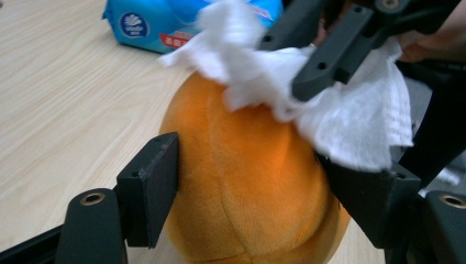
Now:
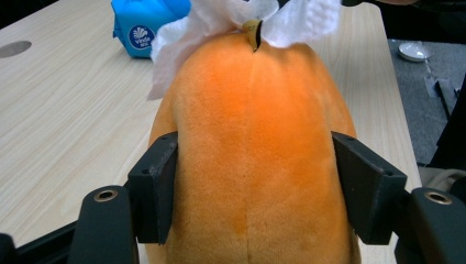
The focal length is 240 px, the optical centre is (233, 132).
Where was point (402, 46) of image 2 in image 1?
hidden
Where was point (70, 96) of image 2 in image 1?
[45, 73]
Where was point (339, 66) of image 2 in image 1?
hidden
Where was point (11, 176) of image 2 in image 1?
out of view
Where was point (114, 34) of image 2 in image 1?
[104, 16]
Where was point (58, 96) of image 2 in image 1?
[31, 70]
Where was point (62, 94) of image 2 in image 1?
[35, 68]
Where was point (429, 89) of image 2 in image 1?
hidden
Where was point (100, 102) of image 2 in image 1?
[79, 86]
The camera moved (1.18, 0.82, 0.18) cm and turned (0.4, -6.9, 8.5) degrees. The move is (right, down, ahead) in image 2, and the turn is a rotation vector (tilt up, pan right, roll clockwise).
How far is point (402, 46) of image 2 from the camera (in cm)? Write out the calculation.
Same point in image 1: hidden, so can't triangulate
Estimated depth ≈ 141.0 cm
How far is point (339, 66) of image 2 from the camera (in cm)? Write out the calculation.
Same point in image 1: hidden, so can't triangulate
Estimated depth ≈ 27.7 cm
